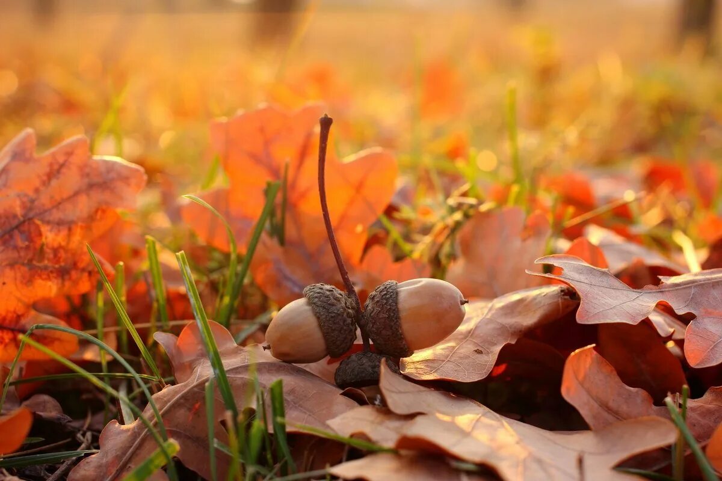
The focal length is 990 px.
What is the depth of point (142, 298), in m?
0.340
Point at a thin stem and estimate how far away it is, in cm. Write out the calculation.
Pixel: (327, 220)
Edge pixels: (318, 120), (364, 350)
Span in pixels = sqrt((364 - 318)**2 + (350 - 120)**2) = 235 px
Real span ~ 6.4 cm
Depth = focal length * real span / span in pixels = 990 * 6.4 / 235 = 27.0 cm
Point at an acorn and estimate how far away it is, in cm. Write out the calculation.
Pixel: (412, 314)
Edge pixels: (363, 327), (466, 300)
Span in pixels = sqrt((466 - 363)**2 + (327 - 300)**2) = 106 px
Real span ~ 2.7 cm
Depth = focal length * real span / span in pixels = 990 * 2.7 / 106 = 25.2 cm
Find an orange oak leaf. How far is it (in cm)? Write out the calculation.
Pixel: (304, 228)
Edge pixels: (212, 141), (363, 245)
Span in pixels = sqrt((363 - 212)**2 + (245 - 141)**2) = 183 px
Real span ~ 6.1 cm
Depth = focal length * real span / span in pixels = 990 * 6.1 / 183 = 33.0 cm
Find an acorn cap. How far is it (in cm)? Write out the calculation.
Pixel: (385, 321)
Edge pixels: (378, 286), (393, 356)
Span in pixels = sqrt((393 - 378)**2 + (356 - 286)**2) = 72 px
Real span ~ 1.9 cm
Depth = focal length * real span / span in pixels = 990 * 1.9 / 72 = 26.1 cm
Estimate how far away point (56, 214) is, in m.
0.299
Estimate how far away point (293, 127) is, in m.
0.332
